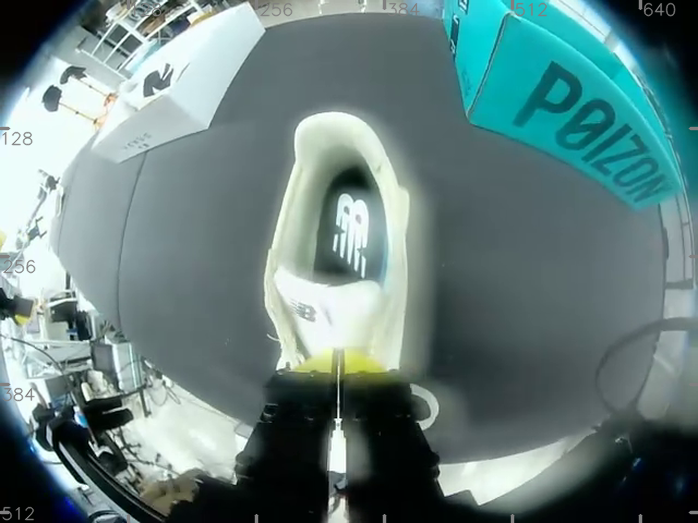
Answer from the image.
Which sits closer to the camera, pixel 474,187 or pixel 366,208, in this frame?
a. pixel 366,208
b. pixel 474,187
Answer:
a
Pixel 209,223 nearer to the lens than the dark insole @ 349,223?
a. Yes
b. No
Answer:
b
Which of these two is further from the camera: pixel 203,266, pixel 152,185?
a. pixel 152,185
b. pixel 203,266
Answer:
a
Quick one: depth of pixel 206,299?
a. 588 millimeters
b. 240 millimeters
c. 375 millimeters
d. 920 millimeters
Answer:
b
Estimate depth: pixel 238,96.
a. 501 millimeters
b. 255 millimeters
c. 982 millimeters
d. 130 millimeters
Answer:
b
